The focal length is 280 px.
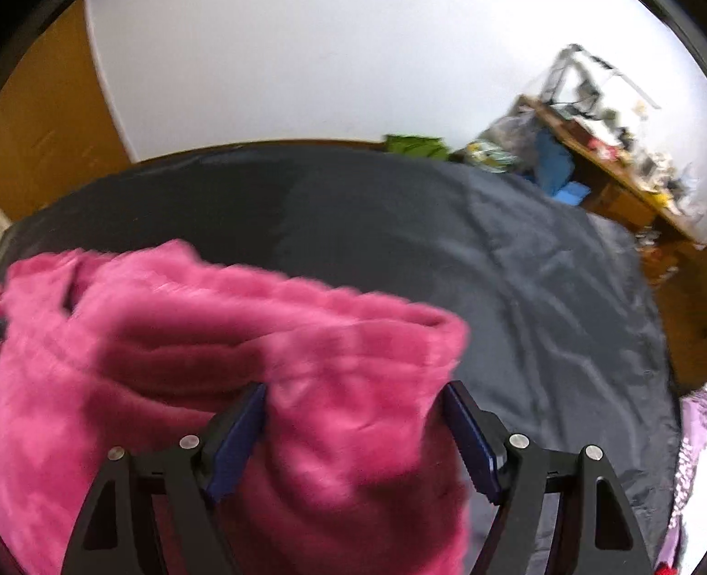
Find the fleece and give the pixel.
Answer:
(243, 344)

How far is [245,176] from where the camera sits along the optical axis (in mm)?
288

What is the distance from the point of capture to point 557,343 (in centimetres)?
20.5

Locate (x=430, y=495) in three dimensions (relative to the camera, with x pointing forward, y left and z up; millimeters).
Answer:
(85, -30, -79)

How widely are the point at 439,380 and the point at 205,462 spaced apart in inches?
3.53

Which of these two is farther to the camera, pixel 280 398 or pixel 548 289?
pixel 548 289

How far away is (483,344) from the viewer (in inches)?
7.99

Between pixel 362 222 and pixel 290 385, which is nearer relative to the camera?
pixel 290 385

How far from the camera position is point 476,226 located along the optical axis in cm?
26.5

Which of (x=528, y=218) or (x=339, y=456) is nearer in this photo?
(x=339, y=456)

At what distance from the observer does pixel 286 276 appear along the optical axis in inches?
8.81

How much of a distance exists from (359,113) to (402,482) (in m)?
1.44

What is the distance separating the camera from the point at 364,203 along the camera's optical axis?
0.27 m

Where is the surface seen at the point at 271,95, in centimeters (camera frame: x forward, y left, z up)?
(109.3, 38.5, 92.2)

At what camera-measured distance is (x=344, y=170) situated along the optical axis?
29.5cm

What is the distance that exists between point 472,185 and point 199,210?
306 mm

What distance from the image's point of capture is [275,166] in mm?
296

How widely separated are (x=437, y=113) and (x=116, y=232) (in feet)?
4.56
